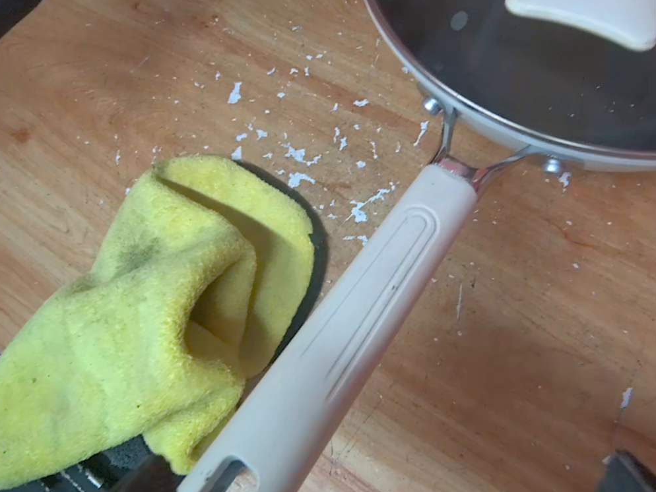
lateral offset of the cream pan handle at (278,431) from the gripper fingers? 3.8 centimeters left
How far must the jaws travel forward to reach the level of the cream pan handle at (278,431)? Around 4.0 centimeters
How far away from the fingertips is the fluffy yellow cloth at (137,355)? Around 17.4 centimeters
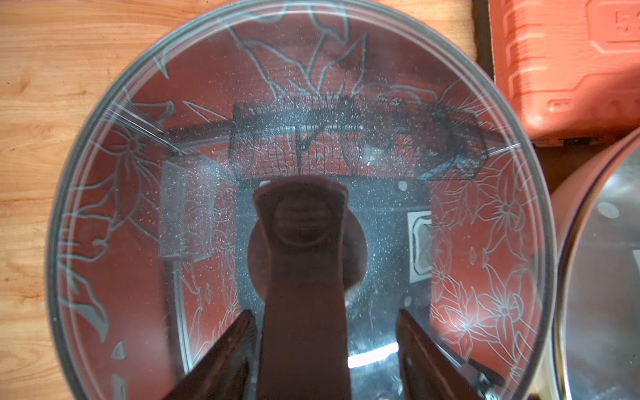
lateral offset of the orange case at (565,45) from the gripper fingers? 20.0 centimeters right
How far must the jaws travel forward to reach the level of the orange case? Around 15.4 centimeters
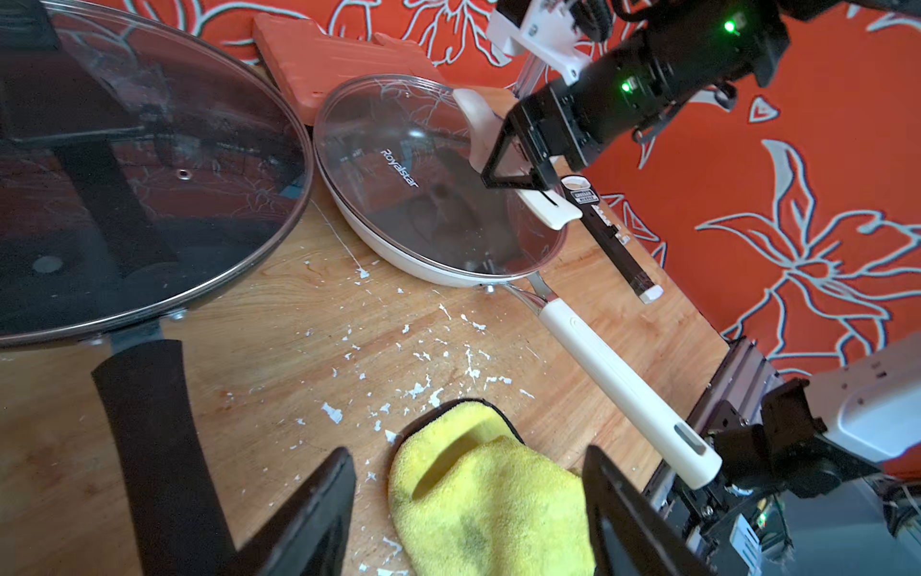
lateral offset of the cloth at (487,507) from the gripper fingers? 1.7 centimeters right
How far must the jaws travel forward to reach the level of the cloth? Around 9.1 centimeters
